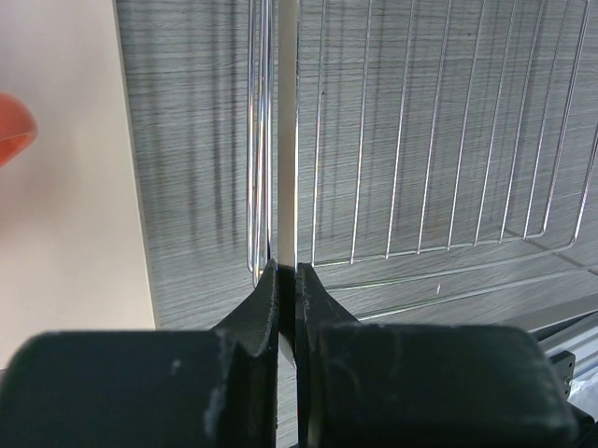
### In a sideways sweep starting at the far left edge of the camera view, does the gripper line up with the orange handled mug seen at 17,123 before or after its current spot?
Before

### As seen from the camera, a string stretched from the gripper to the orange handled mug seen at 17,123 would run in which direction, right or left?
Left

